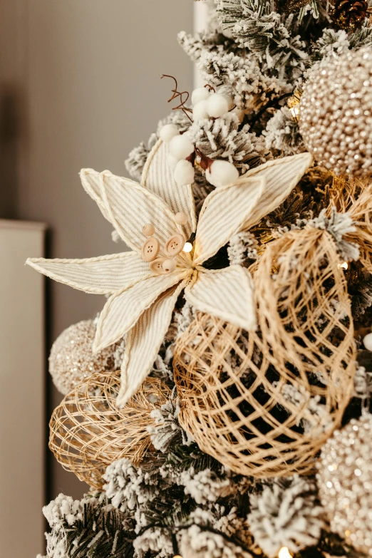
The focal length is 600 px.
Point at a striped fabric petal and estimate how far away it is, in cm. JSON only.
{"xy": [146, 343], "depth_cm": 50.4}
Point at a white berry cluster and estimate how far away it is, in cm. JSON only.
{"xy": [187, 147], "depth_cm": 48.6}
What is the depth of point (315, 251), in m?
0.45
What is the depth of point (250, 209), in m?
0.49
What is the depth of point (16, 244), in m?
0.86
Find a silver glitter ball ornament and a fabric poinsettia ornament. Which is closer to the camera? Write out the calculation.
Silver glitter ball ornament: pixel (79, 356), depth ≈ 65.3 cm
Fabric poinsettia ornament: pixel (166, 242), depth ≈ 53.0 cm
Depths: 53.0 < 65.3
Answer: fabric poinsettia ornament
